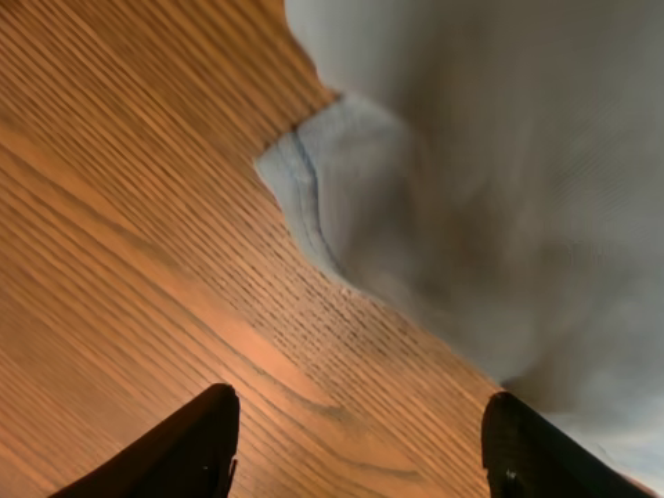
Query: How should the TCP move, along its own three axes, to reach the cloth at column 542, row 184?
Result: Right 4.7 centimetres / up 3.7 centimetres / forward 4.0 centimetres.
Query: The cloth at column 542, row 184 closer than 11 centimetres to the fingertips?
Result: Yes.
